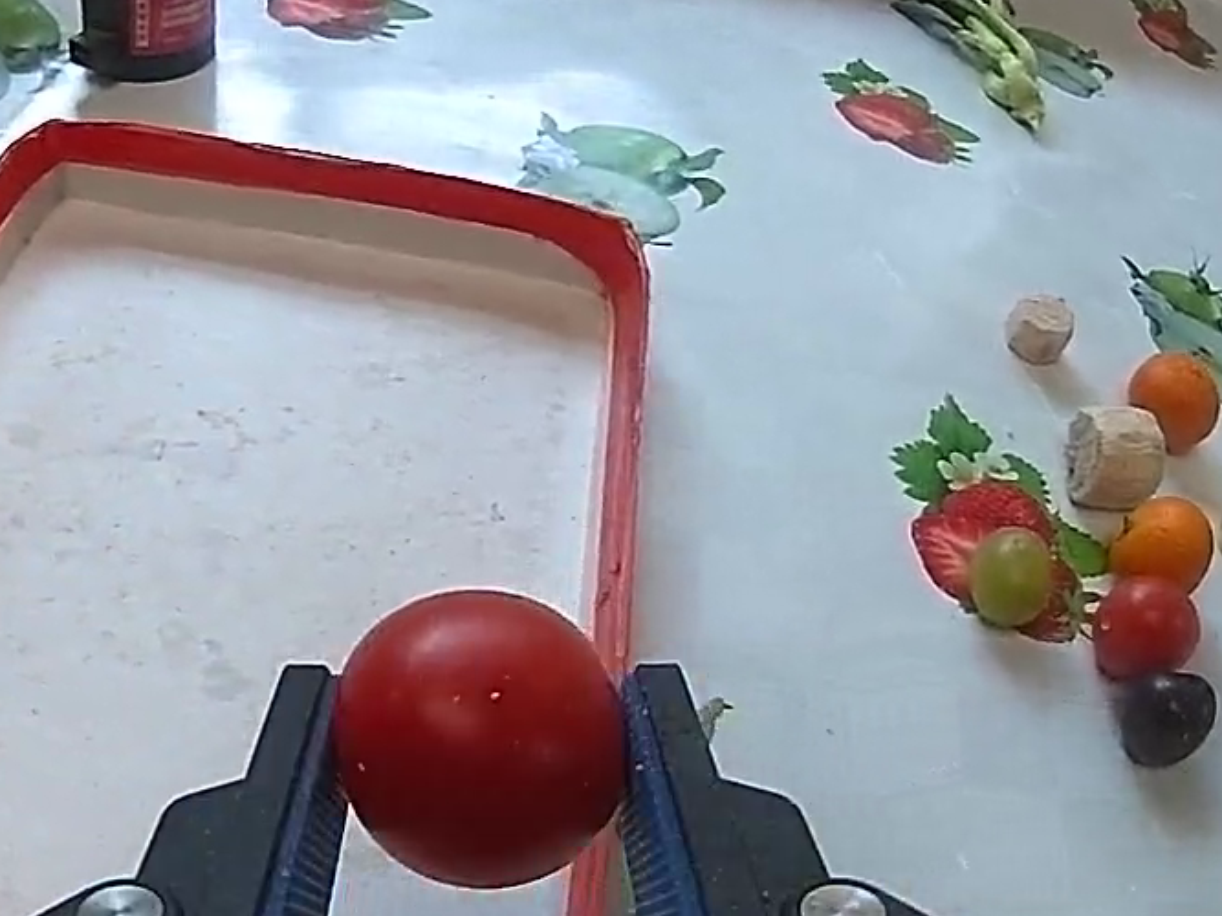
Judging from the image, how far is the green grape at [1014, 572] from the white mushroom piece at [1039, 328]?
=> Roughly 12.5 centimetres in a straight line.
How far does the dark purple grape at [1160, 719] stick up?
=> I'd say 2.3 centimetres.
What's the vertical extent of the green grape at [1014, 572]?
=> It stands 2.1 centimetres high.
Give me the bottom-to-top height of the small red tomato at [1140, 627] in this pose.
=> Its top is 2.7 centimetres up.
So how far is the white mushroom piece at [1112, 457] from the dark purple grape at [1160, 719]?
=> 9.1 centimetres
